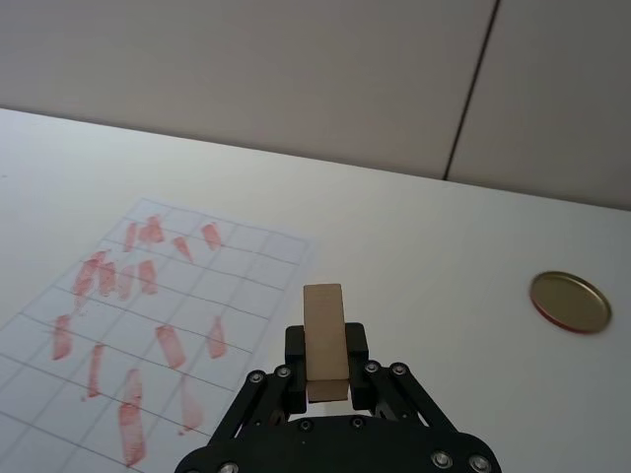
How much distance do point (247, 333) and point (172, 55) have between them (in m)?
0.332

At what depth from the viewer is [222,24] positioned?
0.404m

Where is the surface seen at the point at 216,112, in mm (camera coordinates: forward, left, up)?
(477, 121, 153)

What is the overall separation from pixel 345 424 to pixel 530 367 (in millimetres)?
241

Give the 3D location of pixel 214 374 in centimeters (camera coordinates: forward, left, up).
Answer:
(28.8, 7.5, -10.3)

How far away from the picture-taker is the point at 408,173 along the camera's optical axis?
1.542ft

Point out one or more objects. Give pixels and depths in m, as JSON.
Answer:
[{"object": "brass disc", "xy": [569, 301], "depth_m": 0.334}]

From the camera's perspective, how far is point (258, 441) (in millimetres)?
113

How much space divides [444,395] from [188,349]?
195 millimetres

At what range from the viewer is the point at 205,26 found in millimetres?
410

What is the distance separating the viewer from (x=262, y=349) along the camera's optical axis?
303 mm

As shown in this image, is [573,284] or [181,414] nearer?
[181,414]

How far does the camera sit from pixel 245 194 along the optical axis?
0.426 metres

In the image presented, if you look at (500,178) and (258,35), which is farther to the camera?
(500,178)

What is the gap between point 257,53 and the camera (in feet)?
1.367

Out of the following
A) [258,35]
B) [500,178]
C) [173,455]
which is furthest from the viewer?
[500,178]

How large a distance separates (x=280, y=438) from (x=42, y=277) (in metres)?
0.329

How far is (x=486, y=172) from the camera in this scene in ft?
1.460
